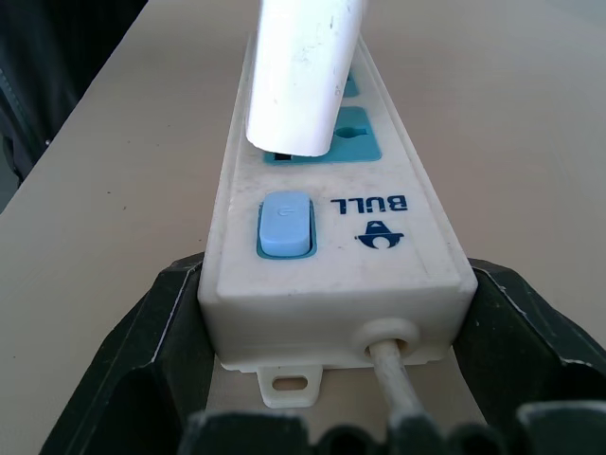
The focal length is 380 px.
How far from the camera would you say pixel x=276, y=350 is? Roughly 0.080 metres
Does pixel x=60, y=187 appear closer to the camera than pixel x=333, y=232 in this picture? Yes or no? No
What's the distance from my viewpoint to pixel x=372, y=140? Roughly 0.105 metres
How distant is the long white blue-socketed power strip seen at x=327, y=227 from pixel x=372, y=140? Roughly 0.037 metres
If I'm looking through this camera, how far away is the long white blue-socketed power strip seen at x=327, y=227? Roughly 0.082 metres
